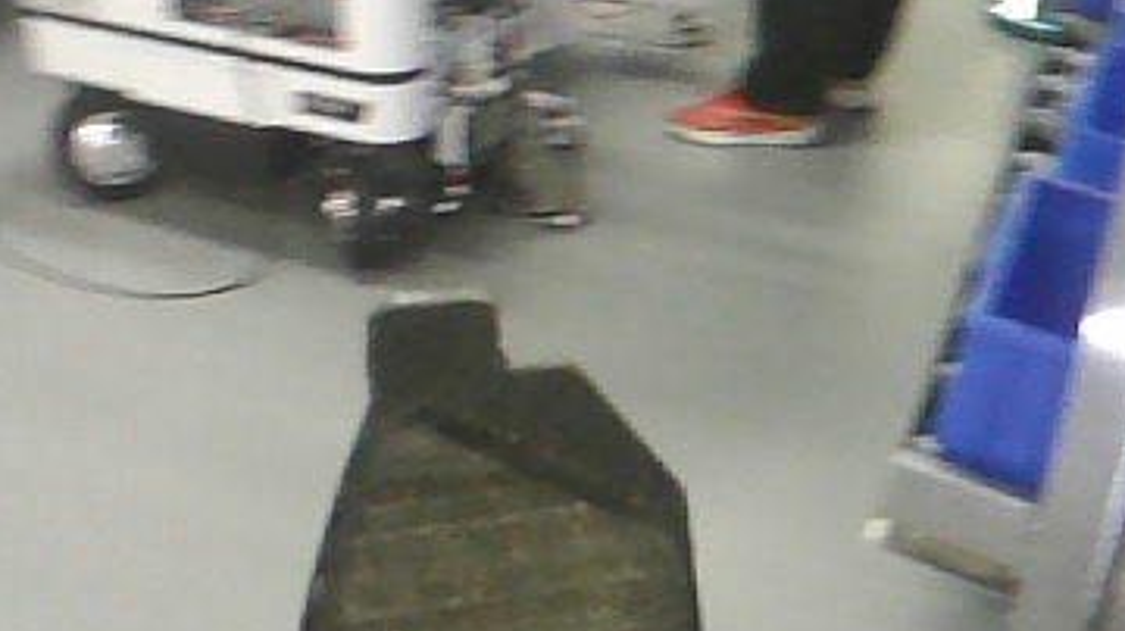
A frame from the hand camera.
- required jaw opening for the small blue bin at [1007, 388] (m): 0.084
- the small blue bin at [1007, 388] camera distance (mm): 1296
